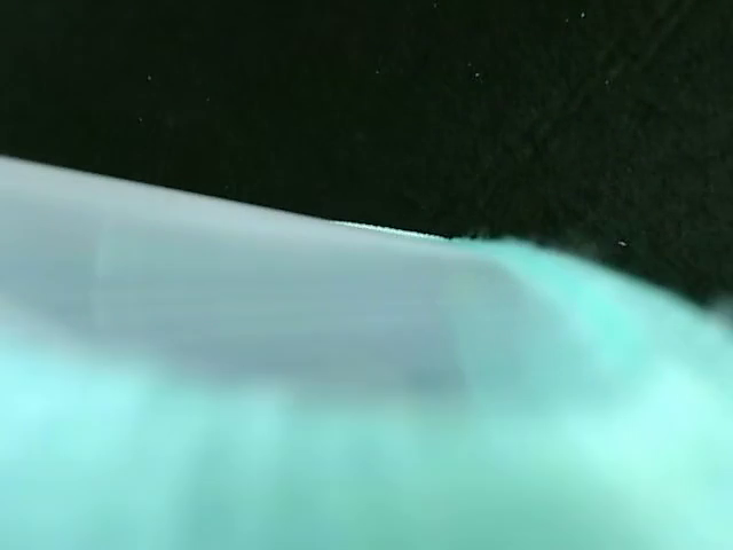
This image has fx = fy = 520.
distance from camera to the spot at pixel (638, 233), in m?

Approx. 0.193 meters

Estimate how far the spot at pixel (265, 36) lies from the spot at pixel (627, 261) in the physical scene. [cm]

Approx. 16.1 centimeters

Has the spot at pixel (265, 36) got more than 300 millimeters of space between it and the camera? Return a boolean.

False

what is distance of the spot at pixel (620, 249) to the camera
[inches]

Approx. 7.6 inches

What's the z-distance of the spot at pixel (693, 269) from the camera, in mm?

Approx. 192 millimeters

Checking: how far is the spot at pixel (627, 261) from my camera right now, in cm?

Approx. 19.4 centimeters

